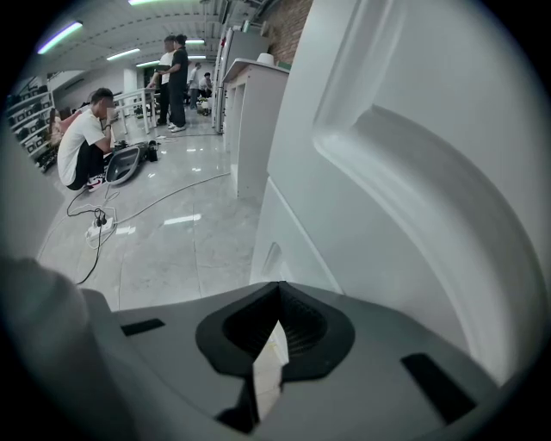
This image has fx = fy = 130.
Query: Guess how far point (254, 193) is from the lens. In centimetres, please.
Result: 85.4 cm
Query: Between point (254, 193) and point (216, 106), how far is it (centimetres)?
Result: 174.6 cm
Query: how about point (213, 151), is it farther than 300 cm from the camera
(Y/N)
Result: N
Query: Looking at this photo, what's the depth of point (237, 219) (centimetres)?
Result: 72.9 cm
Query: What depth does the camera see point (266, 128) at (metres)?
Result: 0.565 m
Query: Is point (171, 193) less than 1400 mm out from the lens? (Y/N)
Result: Y
